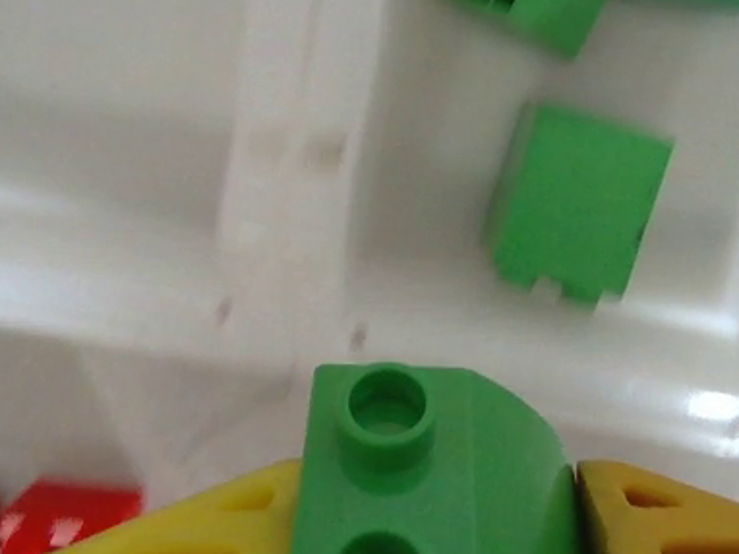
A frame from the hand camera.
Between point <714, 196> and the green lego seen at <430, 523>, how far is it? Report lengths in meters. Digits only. 0.159
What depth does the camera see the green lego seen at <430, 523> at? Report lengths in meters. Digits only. 0.067
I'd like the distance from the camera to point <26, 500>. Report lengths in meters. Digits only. 0.221
